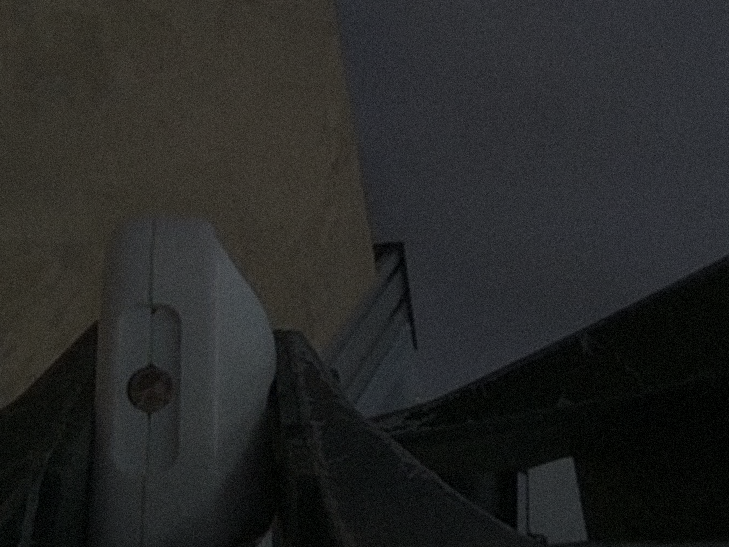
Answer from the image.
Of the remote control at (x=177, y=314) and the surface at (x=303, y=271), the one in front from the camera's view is the remote control at (x=177, y=314).
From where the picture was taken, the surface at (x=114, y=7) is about 412mm away.
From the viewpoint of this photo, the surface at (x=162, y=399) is 105mm away.
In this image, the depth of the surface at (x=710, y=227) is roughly 742mm.
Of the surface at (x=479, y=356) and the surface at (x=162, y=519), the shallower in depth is the surface at (x=162, y=519).
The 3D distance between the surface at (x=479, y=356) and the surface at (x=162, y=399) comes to 746mm.
